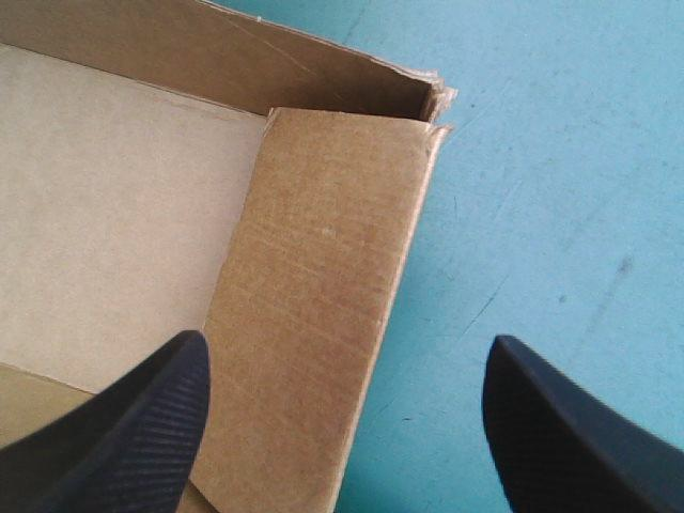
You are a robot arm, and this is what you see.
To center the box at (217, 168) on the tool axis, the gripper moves 7 centimetres left and 0 centimetres up.
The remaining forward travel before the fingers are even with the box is 19 centimetres.
